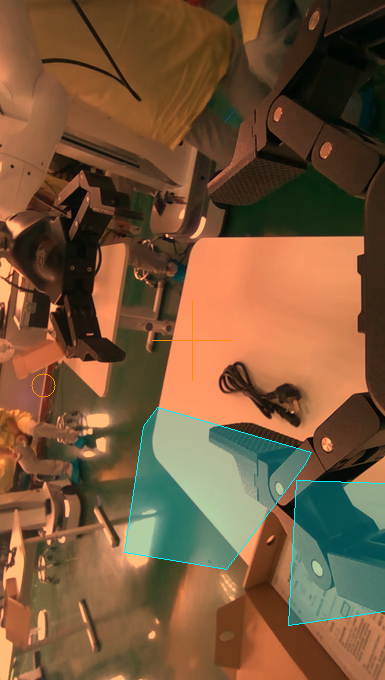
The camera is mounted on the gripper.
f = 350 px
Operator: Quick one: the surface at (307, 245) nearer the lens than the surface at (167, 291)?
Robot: Yep
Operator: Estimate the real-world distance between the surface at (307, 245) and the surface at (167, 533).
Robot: ~2.25 metres
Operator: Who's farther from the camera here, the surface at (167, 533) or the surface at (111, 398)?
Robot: The surface at (111, 398)
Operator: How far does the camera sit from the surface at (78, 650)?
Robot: ~3.47 metres
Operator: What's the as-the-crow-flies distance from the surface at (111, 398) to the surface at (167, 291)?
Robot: ~1.27 metres
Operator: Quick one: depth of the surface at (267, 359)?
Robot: ~0.63 metres
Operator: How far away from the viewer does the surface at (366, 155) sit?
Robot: ~0.07 metres
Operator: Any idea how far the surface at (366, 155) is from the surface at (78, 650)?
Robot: ~4.80 metres
